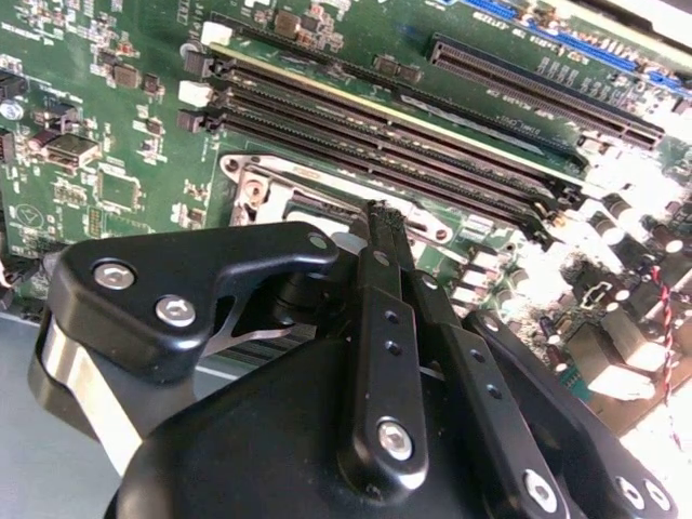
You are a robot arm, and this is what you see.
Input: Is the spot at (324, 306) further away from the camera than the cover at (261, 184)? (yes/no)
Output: No
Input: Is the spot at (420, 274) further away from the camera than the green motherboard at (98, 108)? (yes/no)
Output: No
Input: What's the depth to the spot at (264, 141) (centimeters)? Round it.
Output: 17 cm
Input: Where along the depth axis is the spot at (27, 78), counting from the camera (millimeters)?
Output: 161 mm
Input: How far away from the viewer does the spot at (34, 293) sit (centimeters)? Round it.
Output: 22 cm
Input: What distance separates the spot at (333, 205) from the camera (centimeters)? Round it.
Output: 18 cm
